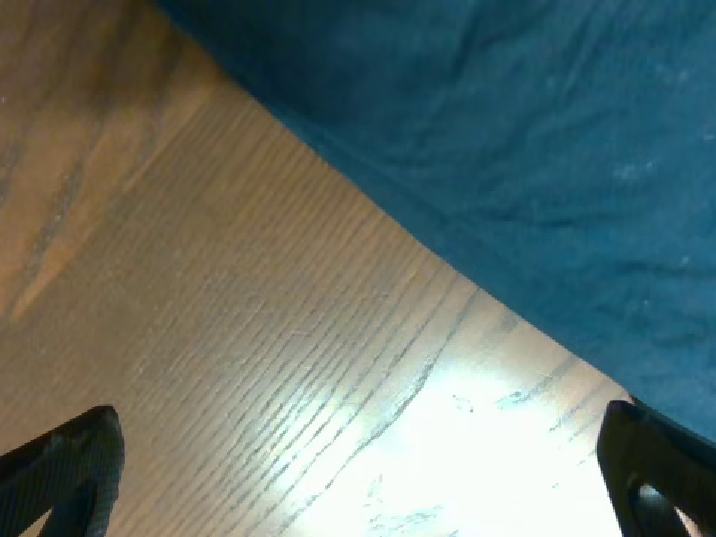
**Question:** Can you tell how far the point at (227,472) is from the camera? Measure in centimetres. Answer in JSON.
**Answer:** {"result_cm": 23.5}

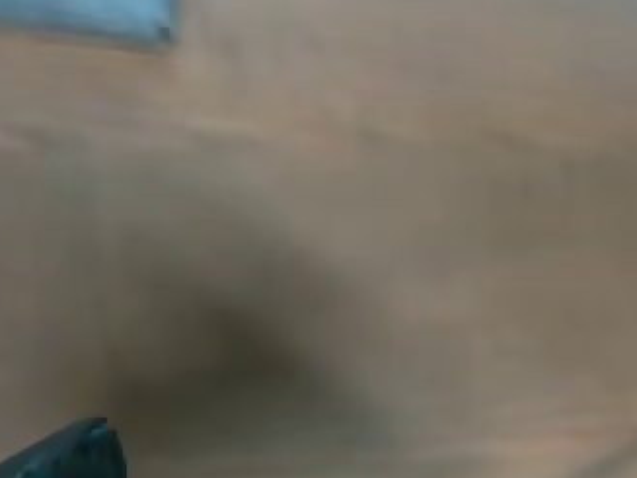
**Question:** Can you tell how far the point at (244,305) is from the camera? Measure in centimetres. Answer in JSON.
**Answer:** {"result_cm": 29.4}

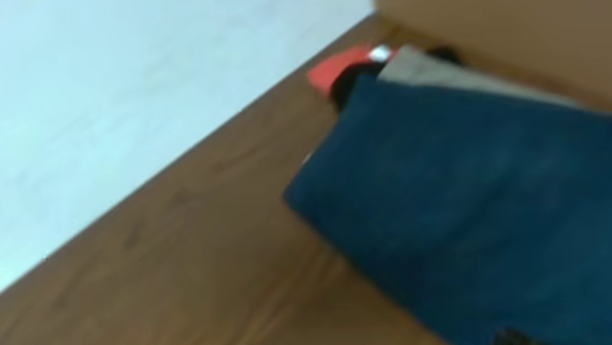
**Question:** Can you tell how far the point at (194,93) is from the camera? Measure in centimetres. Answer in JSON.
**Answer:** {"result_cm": 73.6}

